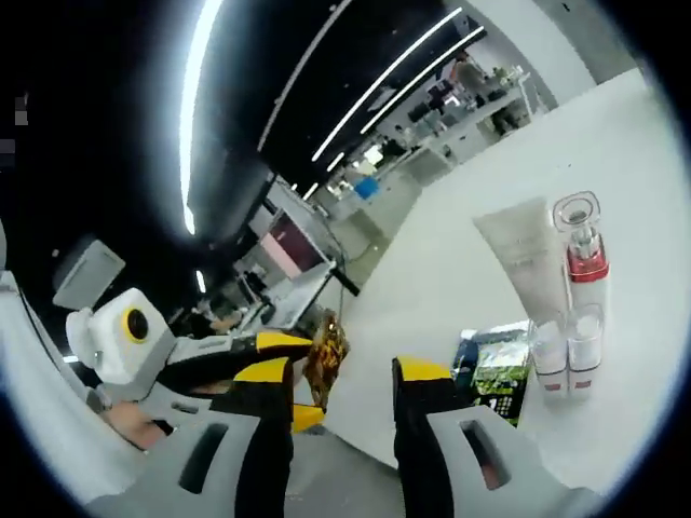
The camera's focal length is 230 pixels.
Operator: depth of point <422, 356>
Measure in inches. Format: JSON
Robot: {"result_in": 13.0}
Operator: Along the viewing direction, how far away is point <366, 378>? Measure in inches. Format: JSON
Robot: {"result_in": 15.4}
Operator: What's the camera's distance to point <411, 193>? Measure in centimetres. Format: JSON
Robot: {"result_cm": 247.2}
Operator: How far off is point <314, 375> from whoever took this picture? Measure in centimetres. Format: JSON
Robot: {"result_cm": 13.6}
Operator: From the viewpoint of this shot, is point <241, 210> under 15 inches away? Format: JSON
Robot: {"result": false}
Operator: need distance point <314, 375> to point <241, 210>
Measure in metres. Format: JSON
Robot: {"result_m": 0.704}
